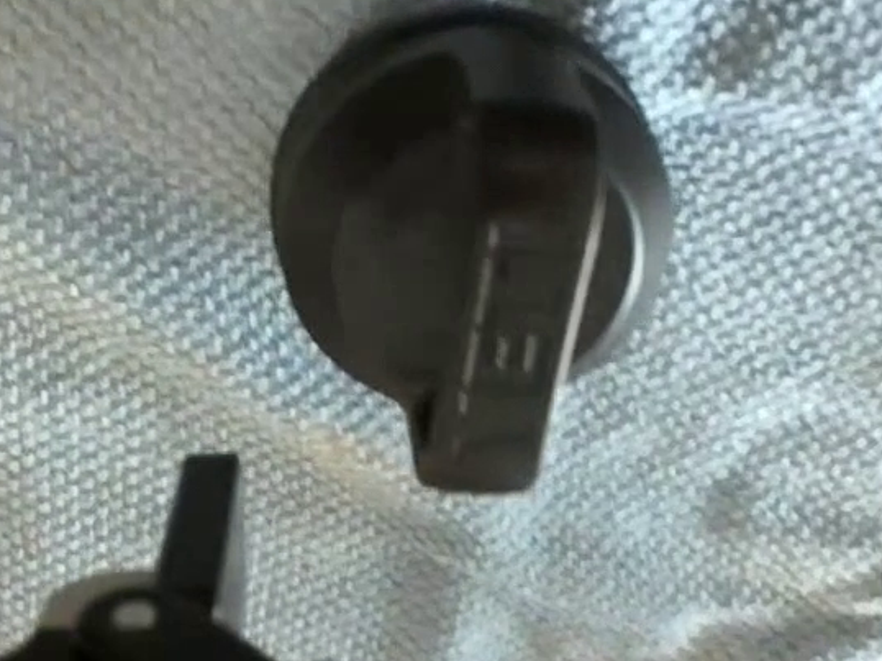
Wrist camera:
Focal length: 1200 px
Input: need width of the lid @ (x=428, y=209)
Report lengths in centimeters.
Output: 7.3
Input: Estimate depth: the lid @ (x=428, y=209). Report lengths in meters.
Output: 0.196
